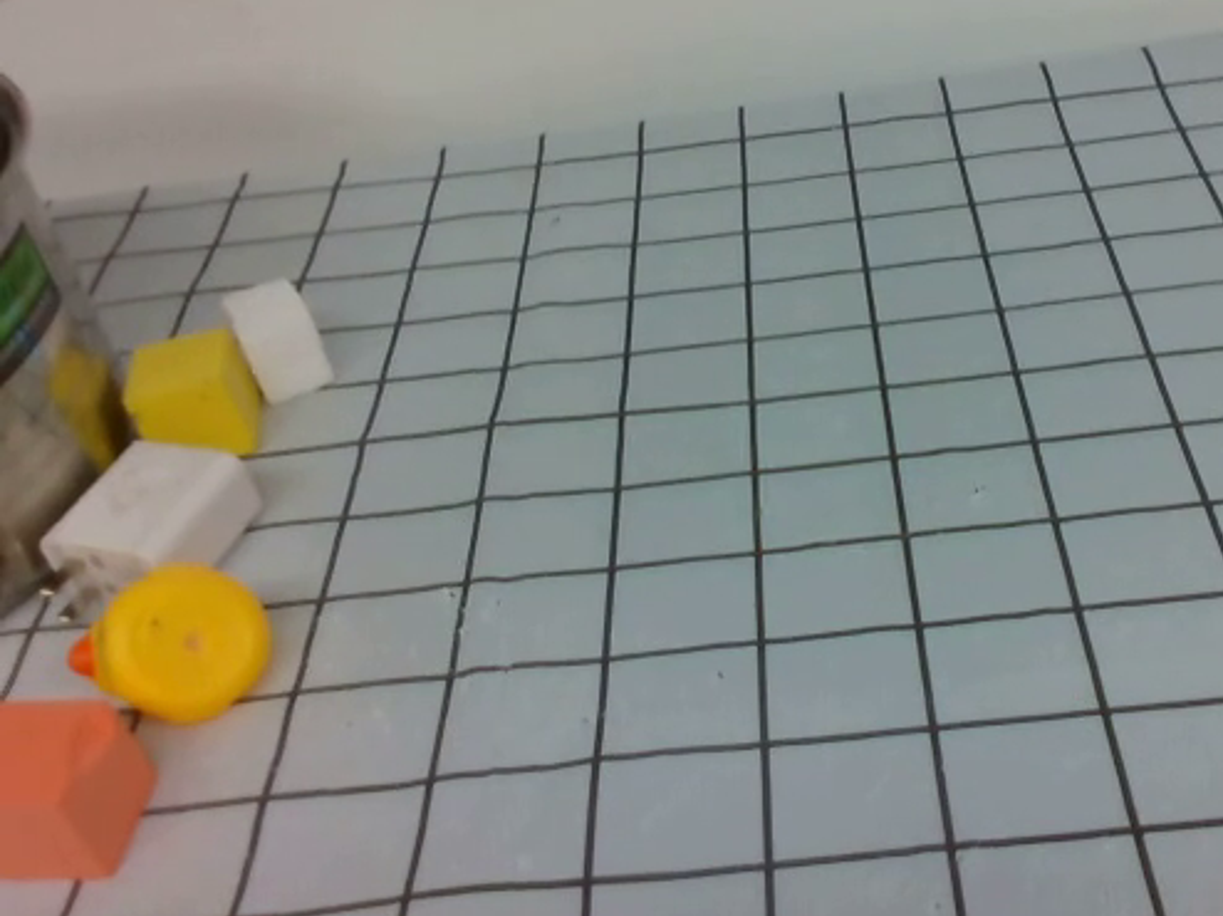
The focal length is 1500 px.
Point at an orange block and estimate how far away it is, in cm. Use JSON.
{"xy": [65, 788], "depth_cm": 40.3}
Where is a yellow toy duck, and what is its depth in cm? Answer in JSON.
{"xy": [179, 642], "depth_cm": 44.9}
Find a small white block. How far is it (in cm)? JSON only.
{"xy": [280, 337], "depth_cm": 57.2}
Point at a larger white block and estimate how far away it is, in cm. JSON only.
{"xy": [149, 511], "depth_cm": 49.8}
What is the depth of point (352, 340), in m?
0.610
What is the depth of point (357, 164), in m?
0.726
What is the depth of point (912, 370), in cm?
55.6
